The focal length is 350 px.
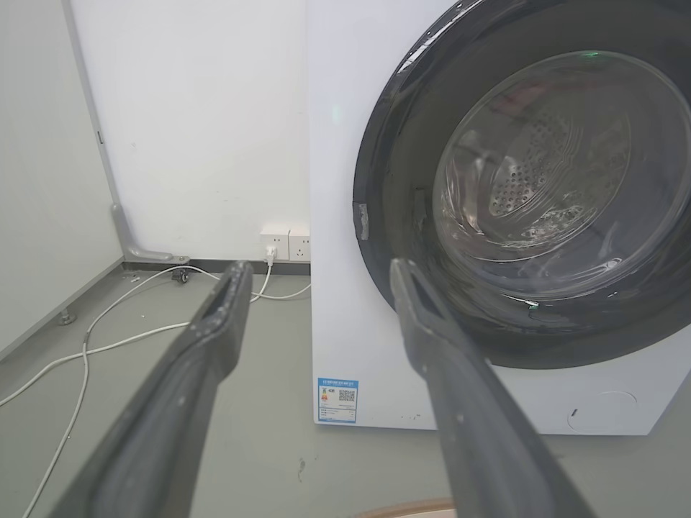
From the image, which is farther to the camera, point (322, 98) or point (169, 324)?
point (169, 324)

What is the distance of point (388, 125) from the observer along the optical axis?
37.8 centimetres

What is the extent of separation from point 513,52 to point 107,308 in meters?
1.199

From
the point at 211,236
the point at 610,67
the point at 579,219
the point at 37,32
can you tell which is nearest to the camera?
the point at 610,67

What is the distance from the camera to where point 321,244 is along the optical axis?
0.474 meters

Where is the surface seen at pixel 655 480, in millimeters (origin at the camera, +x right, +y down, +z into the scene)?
(529, 380, 598)

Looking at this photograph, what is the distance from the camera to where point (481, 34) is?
338 millimetres

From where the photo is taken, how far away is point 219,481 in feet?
1.965

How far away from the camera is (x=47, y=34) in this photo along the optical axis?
799 mm

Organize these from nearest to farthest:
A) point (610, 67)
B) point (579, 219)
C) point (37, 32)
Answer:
point (610, 67)
point (579, 219)
point (37, 32)

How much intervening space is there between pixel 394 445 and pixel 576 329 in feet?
1.243

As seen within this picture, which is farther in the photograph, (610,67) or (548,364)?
(548,364)

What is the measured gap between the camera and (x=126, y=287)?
1155mm

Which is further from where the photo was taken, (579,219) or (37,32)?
(37,32)

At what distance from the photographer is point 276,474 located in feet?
2.005

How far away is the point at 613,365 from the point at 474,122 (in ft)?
1.517

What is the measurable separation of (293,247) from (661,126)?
3.137 ft

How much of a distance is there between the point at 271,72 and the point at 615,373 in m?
0.997

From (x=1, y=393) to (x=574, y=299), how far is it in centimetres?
115.1

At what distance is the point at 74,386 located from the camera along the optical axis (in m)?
0.777

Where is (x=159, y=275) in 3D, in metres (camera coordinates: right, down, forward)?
(-0.661, 0.057, 1.221)

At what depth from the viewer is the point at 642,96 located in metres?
0.382

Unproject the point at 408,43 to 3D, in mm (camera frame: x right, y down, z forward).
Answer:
(64, -221, 353)
